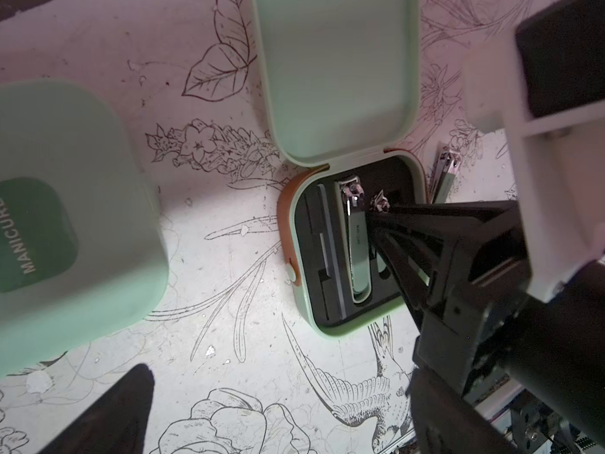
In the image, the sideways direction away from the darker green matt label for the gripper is right.
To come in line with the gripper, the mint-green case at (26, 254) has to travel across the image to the right.
